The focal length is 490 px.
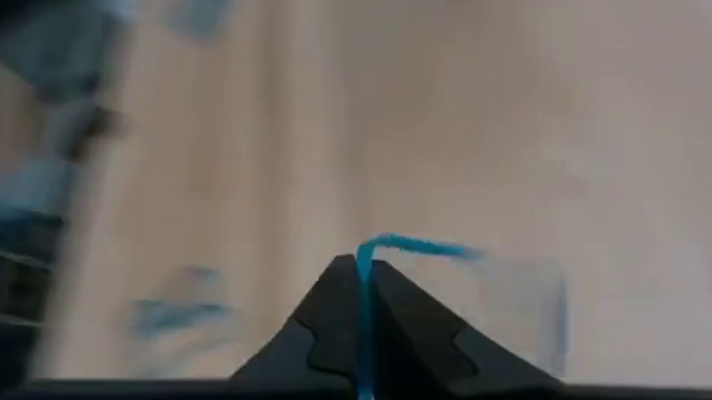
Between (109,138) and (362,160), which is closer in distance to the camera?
(362,160)

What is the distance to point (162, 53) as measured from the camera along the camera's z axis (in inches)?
16.82

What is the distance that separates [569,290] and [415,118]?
12.5 cm

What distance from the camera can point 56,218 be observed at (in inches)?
14.64

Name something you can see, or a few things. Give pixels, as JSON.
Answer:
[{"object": "teal rubber band", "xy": [417, 249]}]

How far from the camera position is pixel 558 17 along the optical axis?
0.913ft

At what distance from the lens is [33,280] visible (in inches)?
12.43

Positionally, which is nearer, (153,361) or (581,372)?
(581,372)

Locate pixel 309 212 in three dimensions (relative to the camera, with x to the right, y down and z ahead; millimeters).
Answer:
(-27, 7, 284)

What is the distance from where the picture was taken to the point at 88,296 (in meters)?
0.324

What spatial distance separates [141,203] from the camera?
1.137ft

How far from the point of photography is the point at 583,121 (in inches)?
9.68

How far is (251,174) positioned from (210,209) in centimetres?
3.6

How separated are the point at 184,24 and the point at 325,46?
169 mm

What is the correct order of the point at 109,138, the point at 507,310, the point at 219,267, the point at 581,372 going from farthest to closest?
the point at 109,138 > the point at 219,267 > the point at 507,310 > the point at 581,372

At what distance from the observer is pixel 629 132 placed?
235mm

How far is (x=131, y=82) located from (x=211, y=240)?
21.0 centimetres

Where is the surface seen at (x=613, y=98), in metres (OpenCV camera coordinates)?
(0.124, -0.049, 0.245)
